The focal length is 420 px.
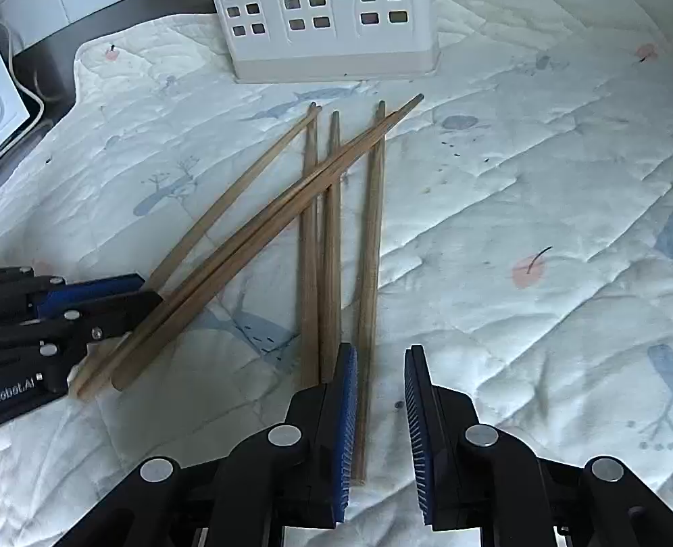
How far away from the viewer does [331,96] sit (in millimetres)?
300

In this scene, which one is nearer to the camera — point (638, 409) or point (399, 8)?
point (638, 409)

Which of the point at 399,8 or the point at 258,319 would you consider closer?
the point at 258,319

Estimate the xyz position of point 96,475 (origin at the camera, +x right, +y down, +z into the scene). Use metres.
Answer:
(-0.103, 0.085, 0.139)

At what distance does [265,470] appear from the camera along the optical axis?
0.07 m

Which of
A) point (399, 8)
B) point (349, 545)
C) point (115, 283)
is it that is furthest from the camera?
point (399, 8)

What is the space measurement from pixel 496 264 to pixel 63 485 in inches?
8.53

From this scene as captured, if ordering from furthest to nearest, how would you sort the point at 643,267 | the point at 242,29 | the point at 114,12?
the point at 114,12, the point at 242,29, the point at 643,267

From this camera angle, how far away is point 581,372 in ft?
0.42

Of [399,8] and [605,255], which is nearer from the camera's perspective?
[605,255]

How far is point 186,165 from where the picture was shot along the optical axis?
0.27 m

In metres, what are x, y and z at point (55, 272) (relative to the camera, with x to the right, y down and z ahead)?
(-0.186, 0.002, 0.229)

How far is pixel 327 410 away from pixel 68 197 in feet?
1.02

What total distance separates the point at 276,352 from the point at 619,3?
409 mm

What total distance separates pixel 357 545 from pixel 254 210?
172mm

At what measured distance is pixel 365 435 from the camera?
0.442 feet

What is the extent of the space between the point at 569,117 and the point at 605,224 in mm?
105

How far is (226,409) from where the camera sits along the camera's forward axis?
152mm

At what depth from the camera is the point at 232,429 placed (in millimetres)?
146

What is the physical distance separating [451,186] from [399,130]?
67mm

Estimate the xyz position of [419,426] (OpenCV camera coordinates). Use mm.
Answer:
(18, 35, 90)

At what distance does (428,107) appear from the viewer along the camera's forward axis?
265mm

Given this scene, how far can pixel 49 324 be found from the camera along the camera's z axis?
0.437 ft
